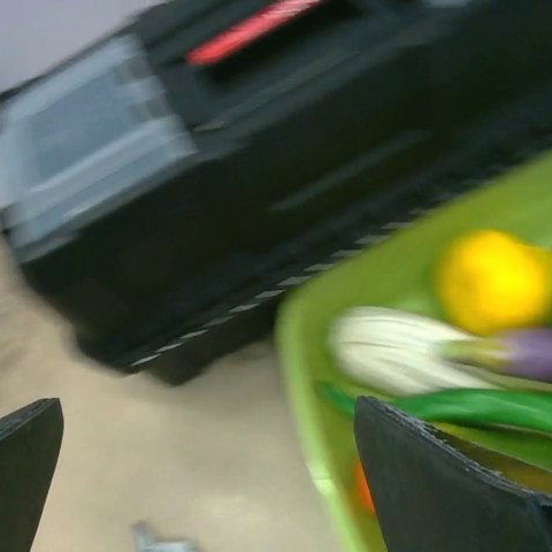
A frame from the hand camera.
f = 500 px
4 inches forward along the gripper axis — would that still leave it short of the lime-green tray at column 539, row 204?
Yes
How far ahead, along the approach direction, is the white vegetable at column 384, row 339 from the gripper fingers in inches? A rough figure will do.
6 inches
Determine the left-right offset of the white vegetable at column 384, row 339 from the fingertips. (in inches) A rough figure will do.
Right: 5 inches
